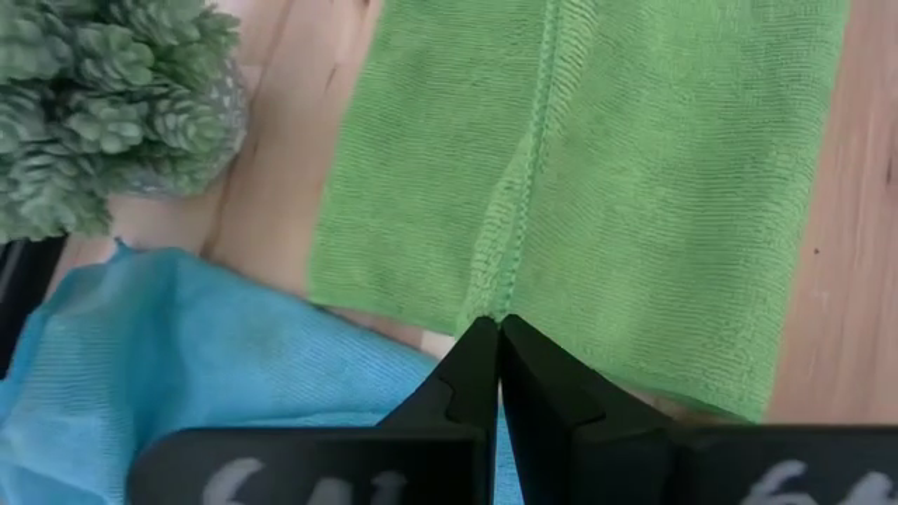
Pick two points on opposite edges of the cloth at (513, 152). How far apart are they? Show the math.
Actual size: about 20.3 cm
Endpoints: (345, 118), (804, 211)
Size in the image = sqrt((804 - 345)^2 + (211 - 118)^2) = 468 px
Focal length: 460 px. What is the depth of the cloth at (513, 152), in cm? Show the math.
Distance from the camera = focal length * actual size / size in the image = 460 * 20.3 / 468 = 20.0 cm
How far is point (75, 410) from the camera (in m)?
0.18
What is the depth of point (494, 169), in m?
0.21
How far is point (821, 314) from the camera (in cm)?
16.6
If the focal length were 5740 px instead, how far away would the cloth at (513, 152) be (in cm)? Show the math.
Distance from the camera = focal length * actual size / size in the image = 5740 * 20.3 / 468 = 249.0 cm
